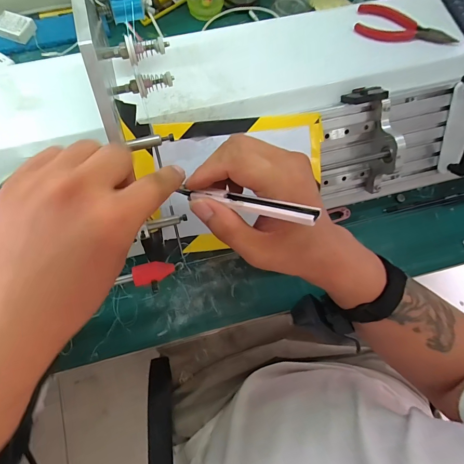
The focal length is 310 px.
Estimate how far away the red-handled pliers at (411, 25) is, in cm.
38.9
